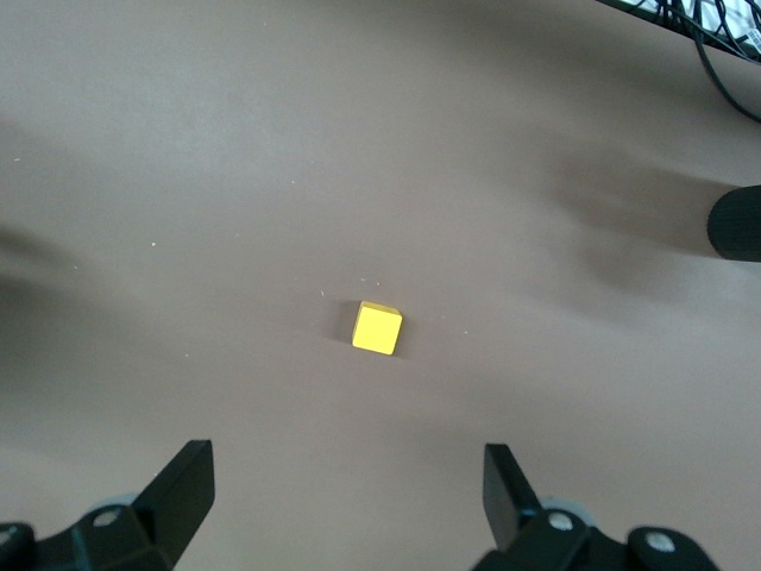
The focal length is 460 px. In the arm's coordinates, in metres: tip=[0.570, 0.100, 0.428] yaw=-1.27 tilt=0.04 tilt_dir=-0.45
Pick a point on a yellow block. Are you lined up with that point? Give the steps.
Yellow block: at (378, 321)
Where the gripper would land: (362, 309)
Error right in the picture ≈ 0.020 m
Error up in the picture ≈ -0.014 m
Picture right, in the arm's axes = (cos(yaw), sin(yaw)) = (cos(-1.27), sin(-1.27)) = (0.296, -0.955)
Picture up, in the arm's axes = (-sin(yaw), cos(yaw)) = (0.955, 0.296)
Move = error right · picture right + error up · picture up = 0.020 · (0.296, -0.955) + (-0.014) · (0.955, 0.296) = (-0.007, -0.023) m
Goal = tip + move = (0.570, 0.100) + (-0.007, -0.023) = (0.563, 0.077) m
Length of the move = √((-0.007)² + (-0.023)²) = 0.024 m
Lined up (within 0.02 m)? 0.024 ≥ 0.02, so no
